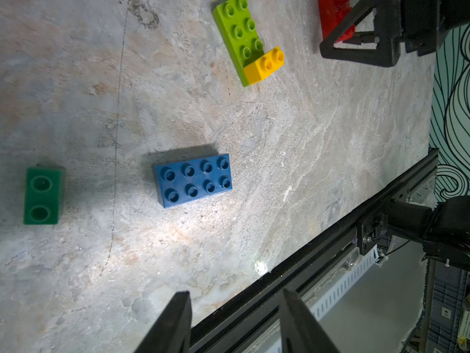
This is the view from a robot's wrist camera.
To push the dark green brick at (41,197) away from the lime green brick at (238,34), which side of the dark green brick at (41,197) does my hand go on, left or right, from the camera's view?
right
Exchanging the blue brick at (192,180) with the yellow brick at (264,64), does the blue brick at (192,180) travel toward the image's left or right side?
right
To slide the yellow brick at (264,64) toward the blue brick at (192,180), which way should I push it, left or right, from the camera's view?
left
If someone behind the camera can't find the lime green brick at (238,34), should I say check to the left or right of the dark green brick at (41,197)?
right
